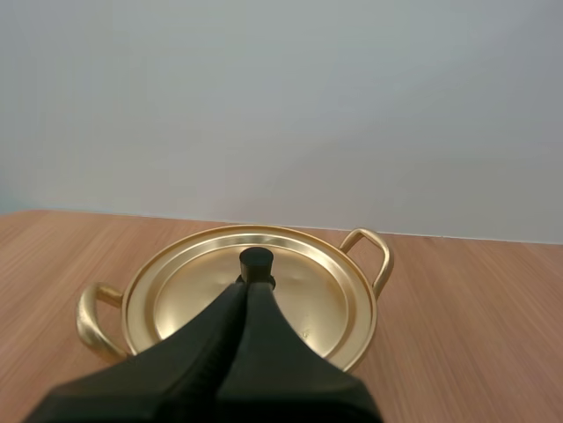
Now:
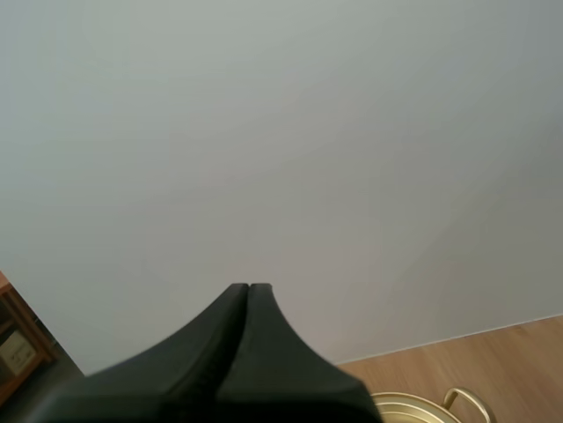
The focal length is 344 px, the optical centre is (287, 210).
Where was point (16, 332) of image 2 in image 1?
out of view
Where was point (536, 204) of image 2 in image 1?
[504, 100]
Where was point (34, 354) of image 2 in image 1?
out of view
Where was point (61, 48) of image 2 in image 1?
out of view
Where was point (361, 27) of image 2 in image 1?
out of view
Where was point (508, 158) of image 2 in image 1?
[505, 28]
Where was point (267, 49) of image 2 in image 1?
out of view
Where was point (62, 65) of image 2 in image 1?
out of view
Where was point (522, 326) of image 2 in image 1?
[431, 238]
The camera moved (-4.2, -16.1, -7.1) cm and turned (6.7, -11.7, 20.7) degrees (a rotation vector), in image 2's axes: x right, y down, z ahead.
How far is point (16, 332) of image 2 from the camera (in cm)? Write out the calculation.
Same point in image 1: out of view, so can't triangulate
Estimated depth ≈ 134.6 cm
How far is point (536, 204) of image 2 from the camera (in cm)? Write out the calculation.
Same point in image 1: (504, 100)
Lens distortion: small
Corrected for the turn = (504, 100) rotated by (-6.7, 11.7, -20.7) degrees = (547, 40)
Shift in y = 40 − 204 = -164 px
Pixels from centre = 40 − 210 = -170 px
Depth = (focal length × move down − pixels from centre × move ahead) / shift = (344 × (-16.1) − (-170) × (-7.1)) / (-164) = (-5538.4 − 1207) / (-164) = -6745.4 / (-164) = 41.1 cm
